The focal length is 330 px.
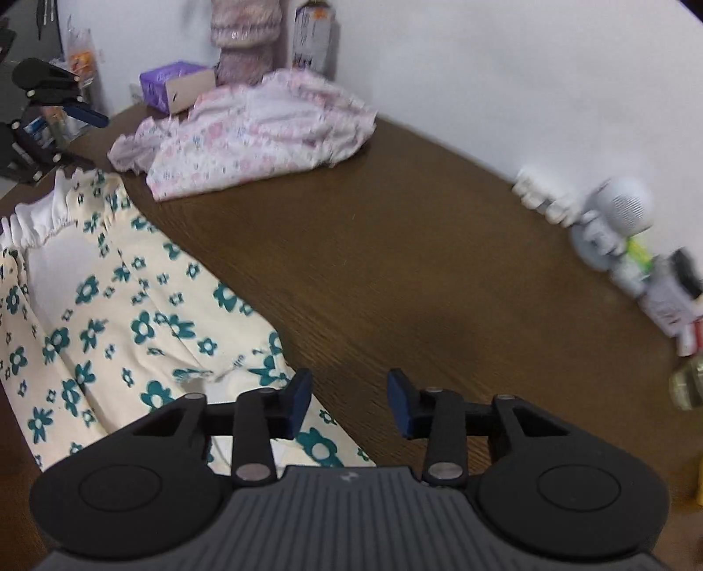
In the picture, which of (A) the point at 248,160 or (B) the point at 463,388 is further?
(A) the point at 248,160

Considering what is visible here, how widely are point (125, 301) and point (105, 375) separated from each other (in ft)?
0.226

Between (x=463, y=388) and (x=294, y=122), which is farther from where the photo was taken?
(x=294, y=122)

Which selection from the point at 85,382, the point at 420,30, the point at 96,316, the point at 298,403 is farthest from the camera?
the point at 420,30

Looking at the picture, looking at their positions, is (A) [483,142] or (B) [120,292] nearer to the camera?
(B) [120,292]

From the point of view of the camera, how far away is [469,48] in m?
0.342

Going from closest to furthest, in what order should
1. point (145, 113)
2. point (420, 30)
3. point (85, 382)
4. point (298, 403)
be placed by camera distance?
point (298, 403) < point (85, 382) < point (420, 30) < point (145, 113)

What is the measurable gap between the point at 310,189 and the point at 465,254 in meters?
0.184

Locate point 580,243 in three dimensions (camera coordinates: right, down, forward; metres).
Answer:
(0.321, -0.074, 0.374)

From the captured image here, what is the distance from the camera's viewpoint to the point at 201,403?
0.081m

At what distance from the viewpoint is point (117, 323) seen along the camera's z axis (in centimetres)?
22.6

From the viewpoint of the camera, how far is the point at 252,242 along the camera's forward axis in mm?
302

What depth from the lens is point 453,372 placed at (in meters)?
0.255

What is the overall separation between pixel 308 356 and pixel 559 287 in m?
0.292

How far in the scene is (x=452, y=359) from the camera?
26.1cm

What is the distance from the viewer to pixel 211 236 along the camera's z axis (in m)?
0.299

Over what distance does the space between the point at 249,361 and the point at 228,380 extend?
0.022m

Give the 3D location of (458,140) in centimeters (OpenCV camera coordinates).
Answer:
(16.9, -24.6, 45.6)

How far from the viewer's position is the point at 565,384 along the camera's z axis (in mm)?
259

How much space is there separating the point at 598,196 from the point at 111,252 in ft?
1.919

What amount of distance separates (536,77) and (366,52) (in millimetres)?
274

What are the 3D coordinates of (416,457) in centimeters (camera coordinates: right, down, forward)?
(4.7, 11.5, 21.4)

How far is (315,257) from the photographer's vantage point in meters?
0.301
